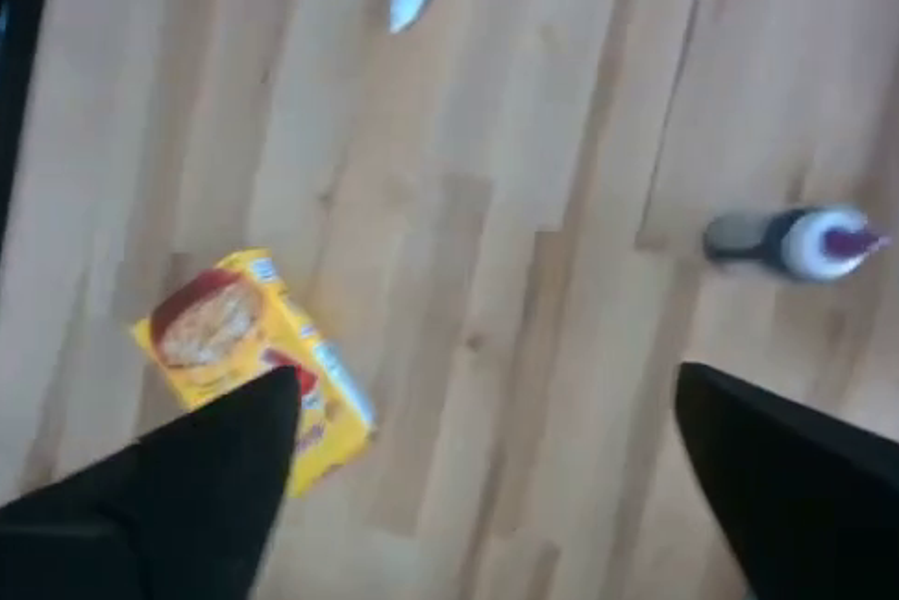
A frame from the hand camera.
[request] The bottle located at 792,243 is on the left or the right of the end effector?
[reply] right
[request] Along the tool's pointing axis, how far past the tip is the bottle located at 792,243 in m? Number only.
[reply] 0.155
